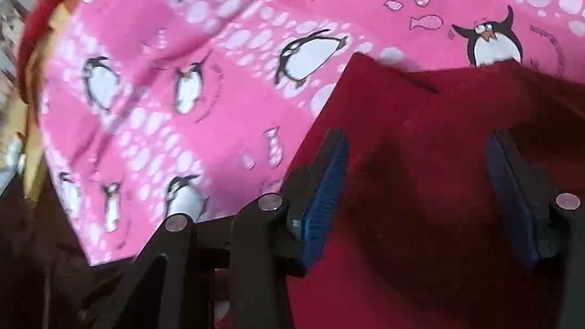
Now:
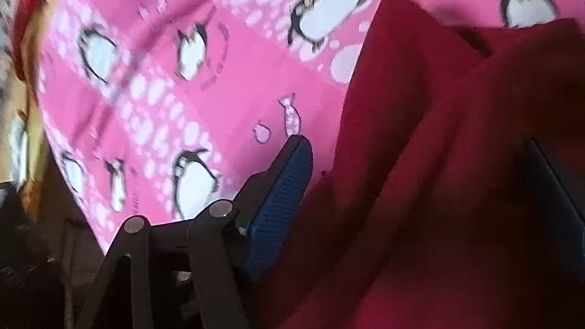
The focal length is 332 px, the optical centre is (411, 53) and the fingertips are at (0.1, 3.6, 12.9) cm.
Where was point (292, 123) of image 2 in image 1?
[275, 153]
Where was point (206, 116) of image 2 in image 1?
[199, 145]
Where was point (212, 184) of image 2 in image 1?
[201, 207]
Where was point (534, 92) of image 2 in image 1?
[487, 120]
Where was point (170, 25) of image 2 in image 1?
[170, 63]
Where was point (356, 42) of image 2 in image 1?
[334, 82]
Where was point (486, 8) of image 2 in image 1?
[454, 49]
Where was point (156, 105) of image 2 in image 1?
[153, 135]
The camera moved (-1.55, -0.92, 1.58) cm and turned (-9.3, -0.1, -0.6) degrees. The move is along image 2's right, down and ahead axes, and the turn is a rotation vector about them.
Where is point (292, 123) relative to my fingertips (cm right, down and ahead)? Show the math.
In image 1: (275, 153)
Lens distortion: too large to triangulate
Depth ≈ 16.3 cm
Right of the camera ≈ -6.2 cm
Down from the camera ≈ 3.7 cm
From the fingertips = (right, down, depth) - fingertips = (-6.2, 3.7, 16.3) - (0.1, 3.6, 12.9) = (-6.3, 0.1, 3.4) cm
Between the fingers? no
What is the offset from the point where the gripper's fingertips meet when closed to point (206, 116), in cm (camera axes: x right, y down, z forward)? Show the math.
In image 1: (199, 145)
Lens distortion: too large to triangulate
Depth ≈ 18.2 cm
Right of the camera ≈ -13.2 cm
Down from the camera ≈ 4.0 cm
From the fingertips = (right, down, depth) - fingertips = (-13.2, 4.0, 18.2) - (0.1, 3.6, 12.9) = (-13.3, 0.4, 5.3) cm
Between the fingers? no
